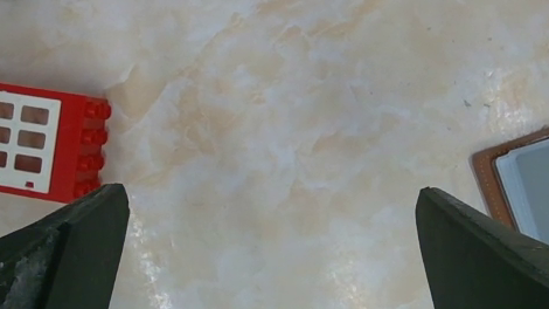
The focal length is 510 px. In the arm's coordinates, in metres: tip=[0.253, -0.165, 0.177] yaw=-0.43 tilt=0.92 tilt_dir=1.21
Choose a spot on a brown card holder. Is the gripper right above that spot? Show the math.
Brown card holder: at (484, 179)
Where the gripper would land: (291, 180)
Offset right in the picture ≈ 0.113 m
Offset up in the picture ≈ 0.001 m
Picture right, in the arm's axes = (cos(yaw), sin(yaw)) = (cos(-0.43), sin(-0.43)) = (0.909, -0.417)
Picture up, in the arm's axes = (-sin(yaw), cos(yaw)) = (0.417, 0.909)
Move = offset right × picture right + offset up × picture up = 0.113 × (0.909, -0.417) + 0.001 × (0.417, 0.909) = (0.103, -0.046) m
Goal = tip + move = (0.253, -0.165) + (0.103, -0.046) = (0.356, -0.211) m
Distance to move = √(0.103² + (-0.046)²) = 0.113 m
Lined up (within 0.02 m)? 0.113 ≥ 0.02, so no
